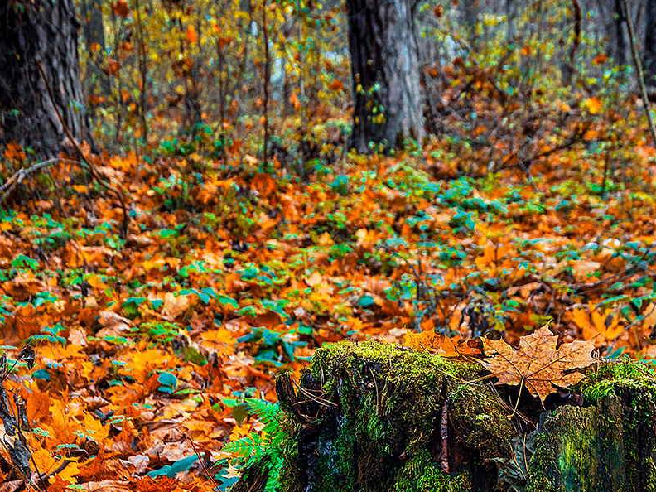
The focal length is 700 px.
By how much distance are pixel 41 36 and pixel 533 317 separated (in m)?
5.58

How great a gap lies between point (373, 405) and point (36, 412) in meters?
1.43

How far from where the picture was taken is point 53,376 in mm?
3274

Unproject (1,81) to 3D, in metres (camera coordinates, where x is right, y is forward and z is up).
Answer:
(-2.88, 7.16, 1.39)

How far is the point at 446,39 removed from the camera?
1363cm

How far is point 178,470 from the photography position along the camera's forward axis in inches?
95.1

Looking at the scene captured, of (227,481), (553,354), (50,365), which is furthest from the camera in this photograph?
(50,365)

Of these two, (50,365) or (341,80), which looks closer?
(50,365)

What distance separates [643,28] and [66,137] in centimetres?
1071

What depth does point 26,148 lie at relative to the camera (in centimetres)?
704

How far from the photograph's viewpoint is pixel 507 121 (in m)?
8.54

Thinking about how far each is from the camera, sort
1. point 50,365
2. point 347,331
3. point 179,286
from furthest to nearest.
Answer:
point 179,286 > point 347,331 > point 50,365

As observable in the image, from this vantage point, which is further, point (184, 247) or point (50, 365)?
point (184, 247)

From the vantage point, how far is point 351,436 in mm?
1808

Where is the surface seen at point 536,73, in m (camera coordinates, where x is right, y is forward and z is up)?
(2.72, 9.15, 2.16)

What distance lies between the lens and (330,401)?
6.04 feet

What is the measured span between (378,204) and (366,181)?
0.50 metres

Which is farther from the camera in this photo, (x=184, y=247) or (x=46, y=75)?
(x=46, y=75)

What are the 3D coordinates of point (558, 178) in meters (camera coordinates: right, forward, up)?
(2.60, 7.74, 0.73)

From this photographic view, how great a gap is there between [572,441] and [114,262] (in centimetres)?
419

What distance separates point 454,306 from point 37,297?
7.83 ft

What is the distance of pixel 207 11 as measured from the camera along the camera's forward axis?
937 cm

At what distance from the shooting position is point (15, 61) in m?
7.18
